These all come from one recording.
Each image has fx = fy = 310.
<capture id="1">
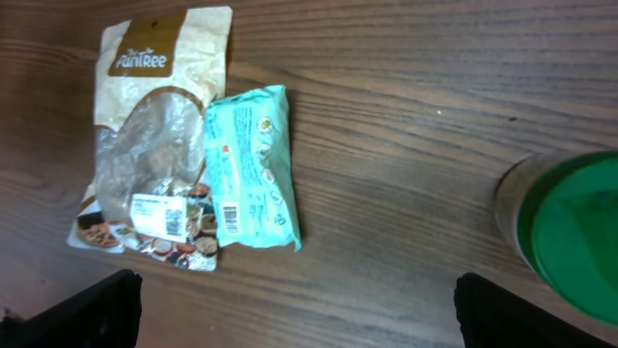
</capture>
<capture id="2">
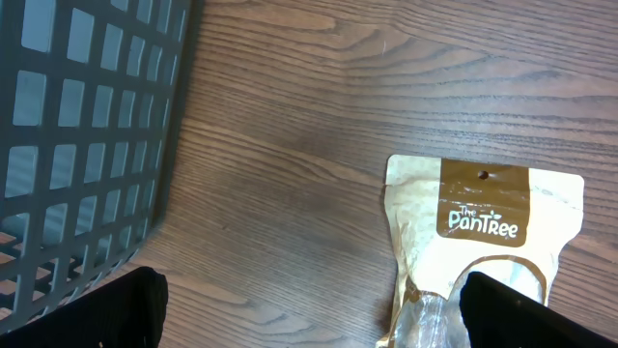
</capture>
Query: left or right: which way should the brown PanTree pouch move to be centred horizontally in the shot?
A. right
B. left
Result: B
